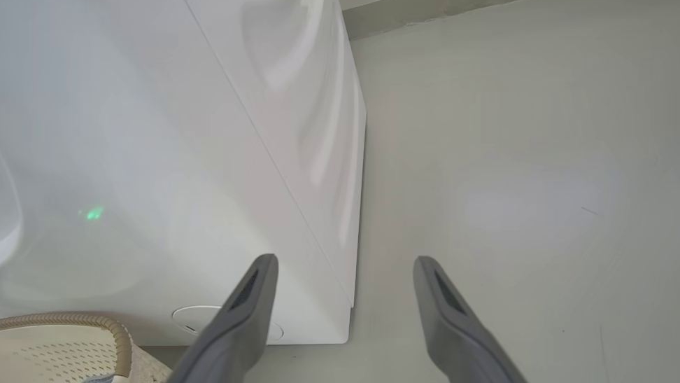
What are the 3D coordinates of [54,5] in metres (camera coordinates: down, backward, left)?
(-0.061, -0.108, 0.093)

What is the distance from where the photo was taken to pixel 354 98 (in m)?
0.529

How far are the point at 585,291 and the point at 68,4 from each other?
41.6 cm

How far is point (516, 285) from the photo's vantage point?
0.342m

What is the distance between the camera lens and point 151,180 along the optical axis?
0.551 ft

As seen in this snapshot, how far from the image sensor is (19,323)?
1.101 feet

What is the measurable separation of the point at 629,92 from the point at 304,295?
547mm

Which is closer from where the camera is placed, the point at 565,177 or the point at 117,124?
the point at 117,124

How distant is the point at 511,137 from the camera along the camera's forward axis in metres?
0.493

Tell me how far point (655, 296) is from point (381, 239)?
0.271 m

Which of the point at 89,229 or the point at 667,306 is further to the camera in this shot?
the point at 667,306

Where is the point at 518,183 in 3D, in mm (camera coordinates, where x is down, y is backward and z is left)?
(-9, -432, -226)

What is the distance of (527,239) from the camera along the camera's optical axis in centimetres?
37.4

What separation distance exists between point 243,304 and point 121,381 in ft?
0.862

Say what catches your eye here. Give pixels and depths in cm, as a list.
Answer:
- basket [48,356]: 37.7 cm

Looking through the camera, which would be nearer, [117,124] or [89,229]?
[117,124]

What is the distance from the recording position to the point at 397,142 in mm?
557

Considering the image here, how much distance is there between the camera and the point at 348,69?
0.509 m
